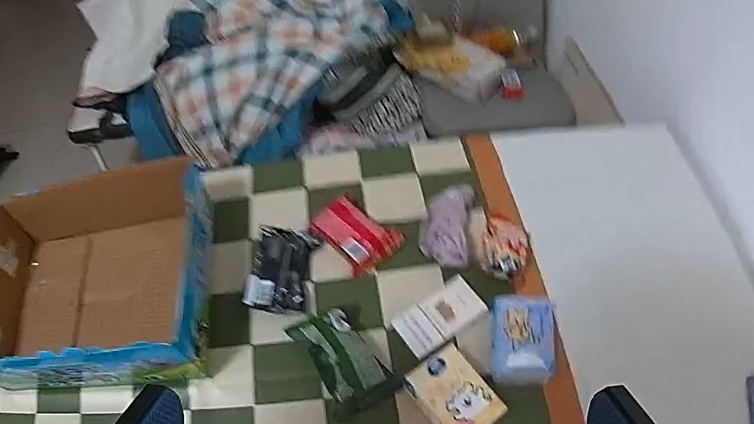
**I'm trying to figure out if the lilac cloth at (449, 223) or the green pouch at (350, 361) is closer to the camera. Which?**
green pouch

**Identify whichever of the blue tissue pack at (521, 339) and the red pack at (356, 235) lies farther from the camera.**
red pack

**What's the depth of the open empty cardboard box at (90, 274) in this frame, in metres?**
0.601

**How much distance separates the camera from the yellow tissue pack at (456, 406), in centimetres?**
48.0

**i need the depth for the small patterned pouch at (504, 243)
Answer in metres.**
0.587

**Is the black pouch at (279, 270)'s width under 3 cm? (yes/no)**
no

